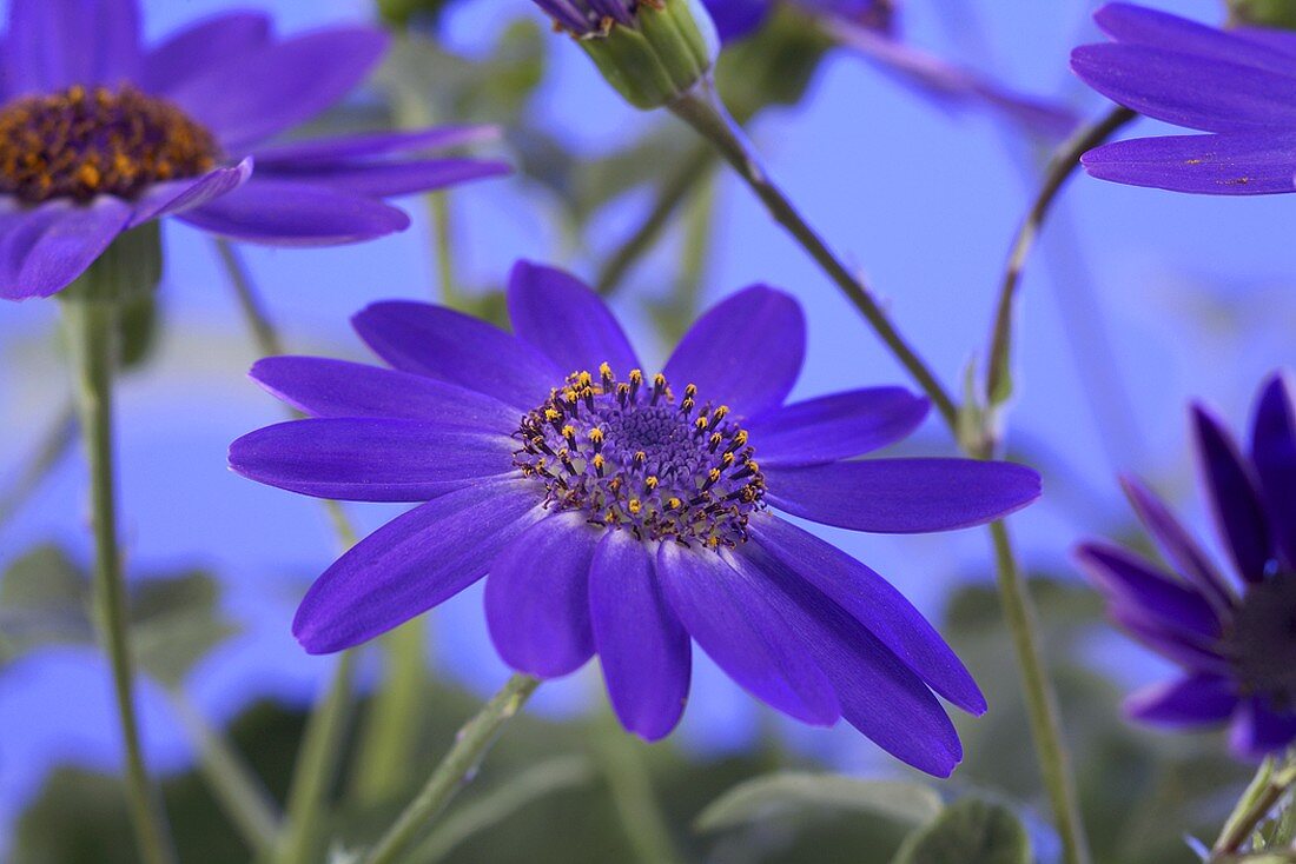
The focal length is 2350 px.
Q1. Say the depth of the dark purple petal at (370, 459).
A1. 14.3 cm

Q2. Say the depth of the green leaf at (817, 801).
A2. 17.6 cm

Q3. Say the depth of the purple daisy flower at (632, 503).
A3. 15.2 cm

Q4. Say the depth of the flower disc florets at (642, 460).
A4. 15.7 cm

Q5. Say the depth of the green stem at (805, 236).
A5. 15.4 cm

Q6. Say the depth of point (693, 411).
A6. 16.4 cm

